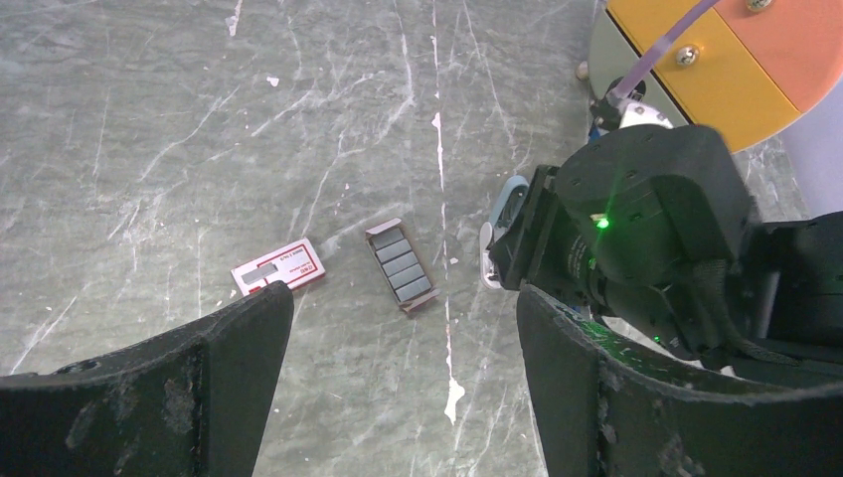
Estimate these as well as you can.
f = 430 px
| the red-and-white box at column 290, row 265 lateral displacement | left: 10.5 cm |
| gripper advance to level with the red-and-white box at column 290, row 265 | 13.2 cm |
